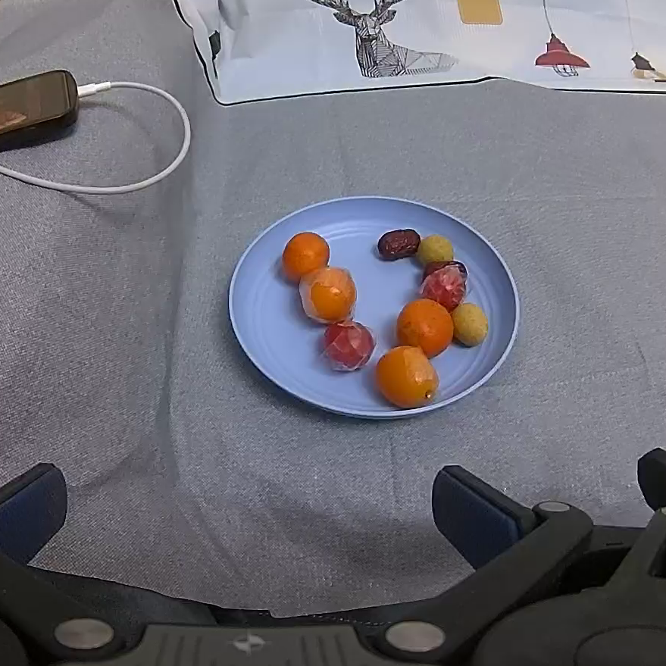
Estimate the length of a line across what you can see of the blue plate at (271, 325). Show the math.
True size: about 19.8 cm
Edges: (229, 307), (519, 307)
Size in the image = 519 - 229 = 290 px
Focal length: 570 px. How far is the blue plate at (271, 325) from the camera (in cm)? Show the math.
Depth = focal length * true size / size in the image = 570 * 19.8 / 290 = 38.9 cm
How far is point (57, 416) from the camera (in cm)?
25.8
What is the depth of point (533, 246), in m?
0.412
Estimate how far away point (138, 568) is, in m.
0.250
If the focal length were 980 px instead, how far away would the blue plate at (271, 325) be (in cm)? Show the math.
Depth = focal length * true size / size in the image = 980 * 19.8 / 290 = 66.9 cm
